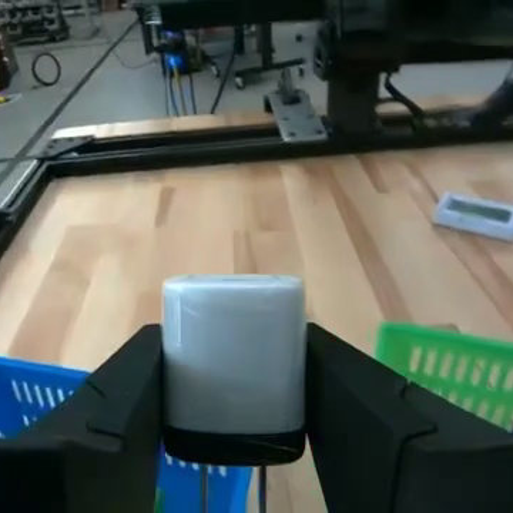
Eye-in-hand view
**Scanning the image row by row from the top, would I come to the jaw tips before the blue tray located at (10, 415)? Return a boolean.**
True.

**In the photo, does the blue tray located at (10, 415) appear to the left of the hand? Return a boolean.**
True

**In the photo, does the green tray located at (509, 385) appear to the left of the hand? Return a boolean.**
False

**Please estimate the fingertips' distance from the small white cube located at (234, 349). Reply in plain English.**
The separation between the fingertips and the small white cube located at (234, 349) measures 2.5 centimeters.

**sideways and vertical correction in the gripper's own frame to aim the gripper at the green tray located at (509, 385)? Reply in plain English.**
The in-plane displacement from the gripper axis to the green tray located at (509, 385) amounts to 14.1 centimeters right and 7.5 centimeters down.

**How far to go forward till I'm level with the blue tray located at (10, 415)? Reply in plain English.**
The blue tray located at (10, 415) lies ahead of the gripper tips, along the gripper axis, by 10.4 centimeters.

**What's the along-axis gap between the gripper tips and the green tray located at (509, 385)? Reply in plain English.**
Only counting the approach direction, the green tray located at (509, 385) is forward of the fingertip plane by 8.9 centimeters.

